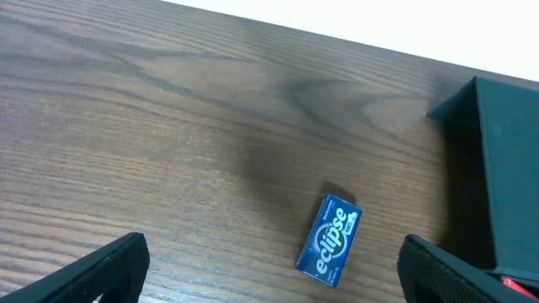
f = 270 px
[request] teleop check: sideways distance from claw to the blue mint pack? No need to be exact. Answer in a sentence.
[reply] Relative to the jaws, the side-to-side position of the blue mint pack is 5 cm to the right.
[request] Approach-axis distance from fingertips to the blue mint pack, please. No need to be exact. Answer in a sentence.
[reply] Along the tool axis, the blue mint pack sits beyond the tool tip by 12 cm.
